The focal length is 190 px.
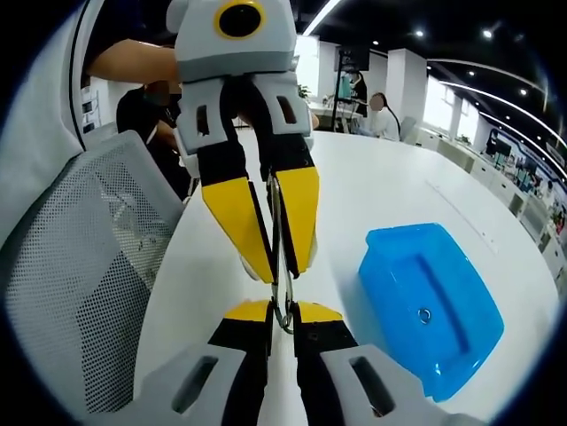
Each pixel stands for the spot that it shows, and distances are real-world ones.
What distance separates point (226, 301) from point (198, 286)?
35 mm

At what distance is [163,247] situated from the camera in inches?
9.40

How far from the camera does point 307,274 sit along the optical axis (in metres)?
0.19

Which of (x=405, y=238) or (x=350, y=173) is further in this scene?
(x=350, y=173)

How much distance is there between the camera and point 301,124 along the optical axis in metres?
0.09

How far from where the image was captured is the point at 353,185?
353mm

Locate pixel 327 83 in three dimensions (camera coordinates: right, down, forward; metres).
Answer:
(0.931, -2.930, 3.286)

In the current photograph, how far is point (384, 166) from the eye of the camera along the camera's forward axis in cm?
46.1

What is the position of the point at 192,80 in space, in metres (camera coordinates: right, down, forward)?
(-0.061, -0.090, 0.088)

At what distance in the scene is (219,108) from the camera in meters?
0.09

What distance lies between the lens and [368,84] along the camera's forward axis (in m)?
3.25

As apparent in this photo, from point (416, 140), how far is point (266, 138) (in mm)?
3880

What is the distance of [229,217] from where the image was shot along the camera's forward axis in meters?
0.07

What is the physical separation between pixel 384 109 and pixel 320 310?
2.47 meters

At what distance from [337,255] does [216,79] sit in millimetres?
208

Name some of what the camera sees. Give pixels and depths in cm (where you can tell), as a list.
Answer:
- metal tweezers (276, 240): 8.3 cm
- container (462, 354)
- mesh chair (97, 293)
- washer (424, 314): 13.6 cm

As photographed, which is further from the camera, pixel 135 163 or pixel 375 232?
pixel 135 163

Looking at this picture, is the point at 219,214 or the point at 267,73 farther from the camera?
the point at 267,73
